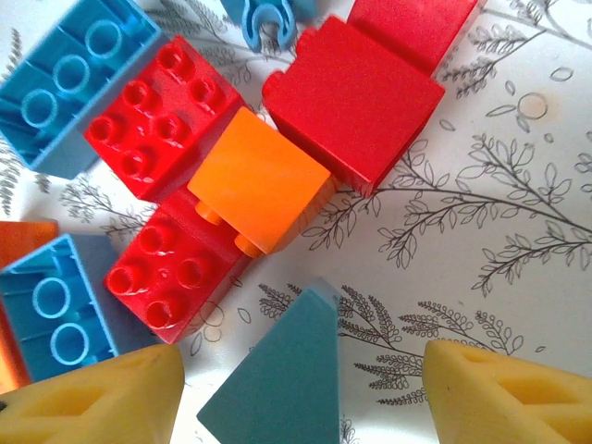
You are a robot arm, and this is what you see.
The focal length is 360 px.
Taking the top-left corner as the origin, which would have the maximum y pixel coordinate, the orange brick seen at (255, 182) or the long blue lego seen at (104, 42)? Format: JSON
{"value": "the orange brick"}
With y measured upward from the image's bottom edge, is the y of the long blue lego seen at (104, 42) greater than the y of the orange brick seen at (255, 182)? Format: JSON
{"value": "yes"}
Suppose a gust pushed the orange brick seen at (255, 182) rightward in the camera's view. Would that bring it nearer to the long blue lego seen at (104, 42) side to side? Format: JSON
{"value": "no"}
